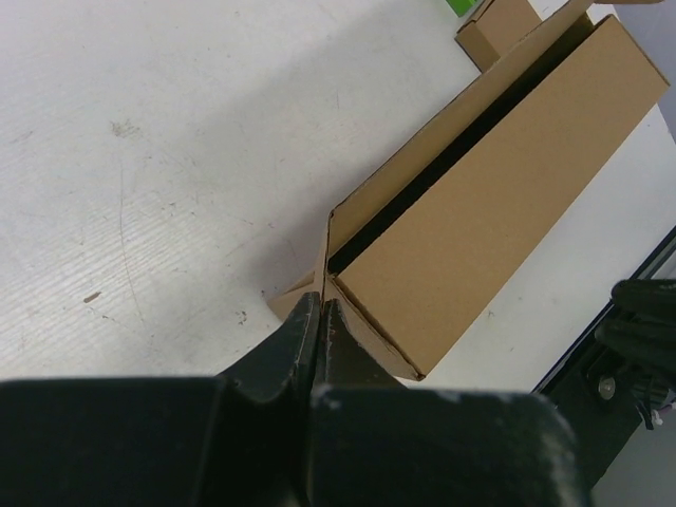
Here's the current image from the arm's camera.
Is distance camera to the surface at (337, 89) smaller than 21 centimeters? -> No.
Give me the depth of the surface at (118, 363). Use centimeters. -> Approx. 30.8 centimeters.
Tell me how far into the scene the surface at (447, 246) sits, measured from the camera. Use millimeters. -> Approx. 202 millimeters.
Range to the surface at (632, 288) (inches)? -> Approx. 7.5 inches.
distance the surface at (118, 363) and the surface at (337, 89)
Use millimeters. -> Approx. 299 millimeters.
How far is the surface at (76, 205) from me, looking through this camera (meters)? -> Approx. 0.302 meters.
